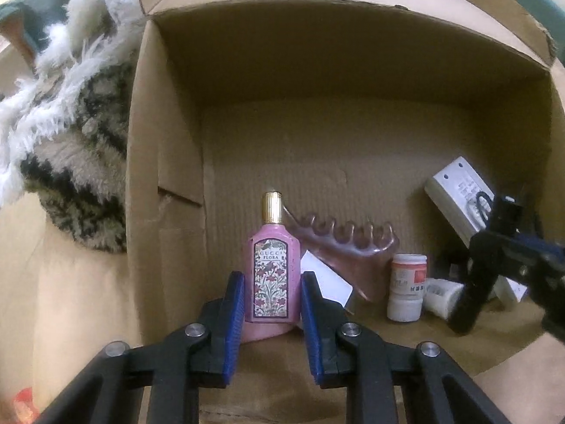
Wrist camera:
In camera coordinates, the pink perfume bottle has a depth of 116 mm.
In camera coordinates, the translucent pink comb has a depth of 182 mm.
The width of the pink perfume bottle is 23 mm.
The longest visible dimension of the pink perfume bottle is 61 mm.
